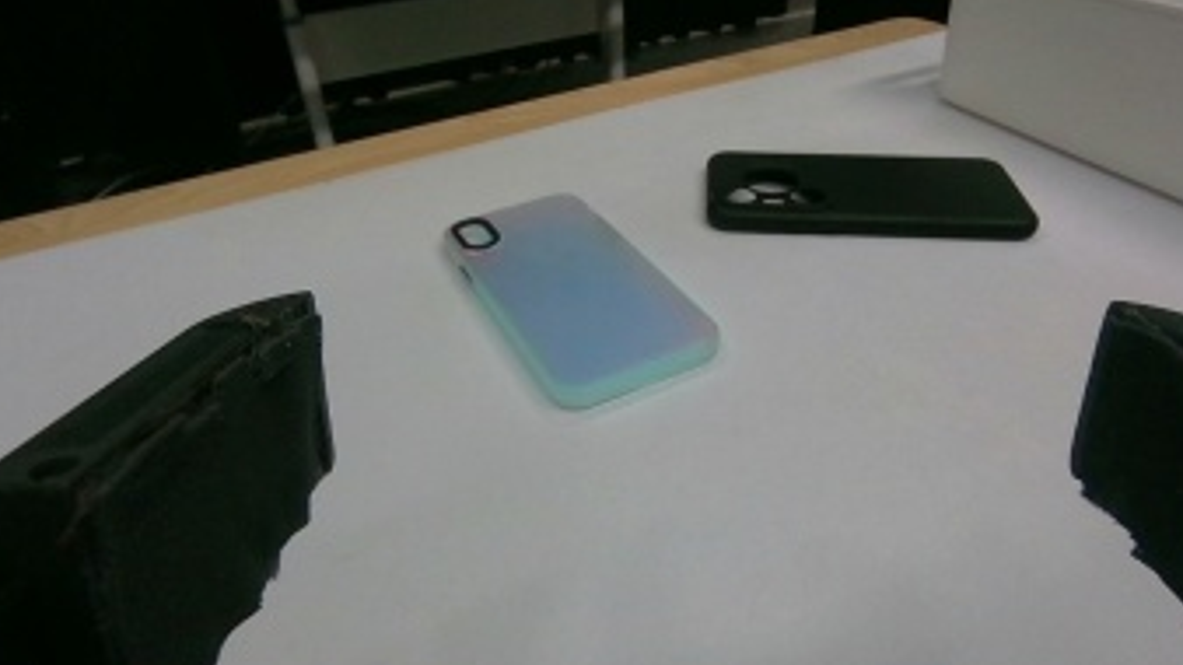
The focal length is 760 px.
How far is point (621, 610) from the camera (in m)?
0.215
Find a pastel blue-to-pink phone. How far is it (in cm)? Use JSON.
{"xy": [582, 295], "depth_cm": 32.5}
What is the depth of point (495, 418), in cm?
27.9
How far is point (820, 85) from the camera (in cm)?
55.3
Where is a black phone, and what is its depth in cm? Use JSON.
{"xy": [866, 194], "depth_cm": 39.4}
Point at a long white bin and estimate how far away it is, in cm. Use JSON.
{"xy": [1170, 75], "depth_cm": 38.1}
